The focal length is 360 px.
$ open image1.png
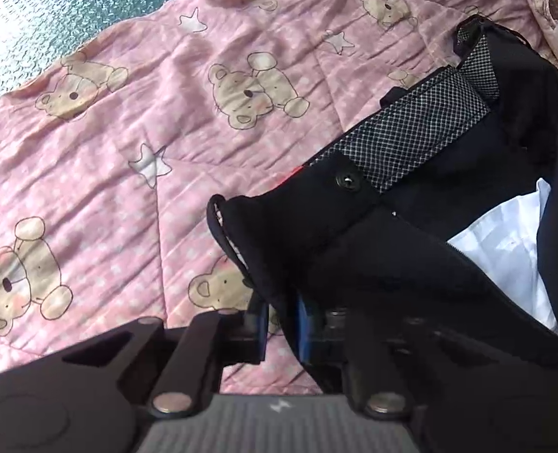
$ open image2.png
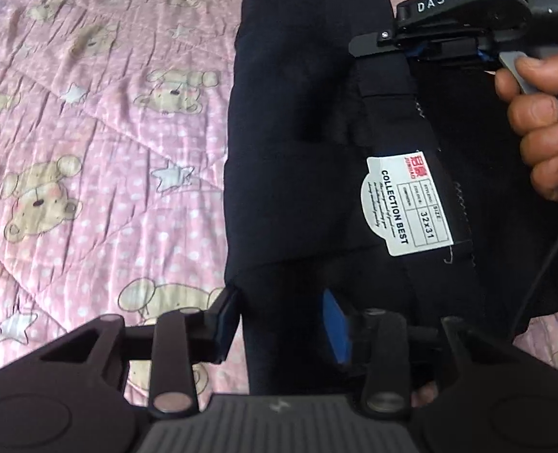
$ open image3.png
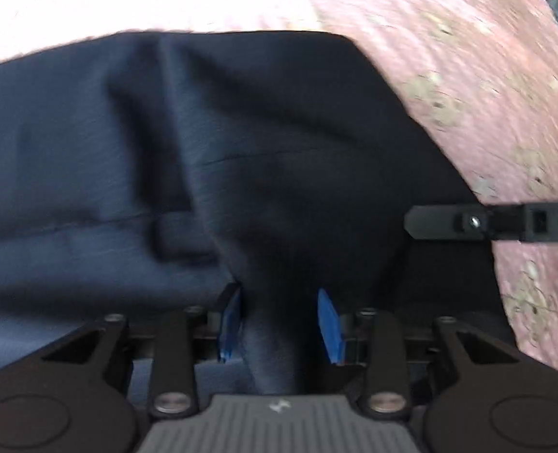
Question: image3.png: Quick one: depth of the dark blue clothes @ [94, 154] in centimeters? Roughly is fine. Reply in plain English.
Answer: Along the camera's viewing axis, the dark blue clothes @ [94, 154] are 17 centimetres out.

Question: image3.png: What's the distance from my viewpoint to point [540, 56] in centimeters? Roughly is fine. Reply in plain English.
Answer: The distance between the lens and point [540, 56] is 33 centimetres.

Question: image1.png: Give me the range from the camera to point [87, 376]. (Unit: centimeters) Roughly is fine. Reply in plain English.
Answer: Relative to the camera, point [87, 376] sits at a depth of 6 centimetres.

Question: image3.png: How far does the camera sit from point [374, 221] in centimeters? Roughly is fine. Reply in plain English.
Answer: Judging by eye, point [374, 221] is 18 centimetres from the camera.

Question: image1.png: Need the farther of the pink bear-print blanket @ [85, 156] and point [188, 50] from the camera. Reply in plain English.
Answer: Measured from the camera, the farther of the pink bear-print blanket @ [85, 156] and point [188, 50] is point [188, 50].

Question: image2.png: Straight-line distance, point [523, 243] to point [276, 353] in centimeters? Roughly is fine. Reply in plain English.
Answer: As the crow flies, point [523, 243] to point [276, 353] is 19 centimetres.

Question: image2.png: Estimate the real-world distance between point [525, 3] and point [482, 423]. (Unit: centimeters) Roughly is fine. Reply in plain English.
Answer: The segment joining point [525, 3] and point [482, 423] has a length of 17 centimetres.

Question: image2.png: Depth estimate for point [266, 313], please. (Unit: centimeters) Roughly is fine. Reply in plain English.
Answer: Measured from the camera, point [266, 313] is 15 centimetres away.

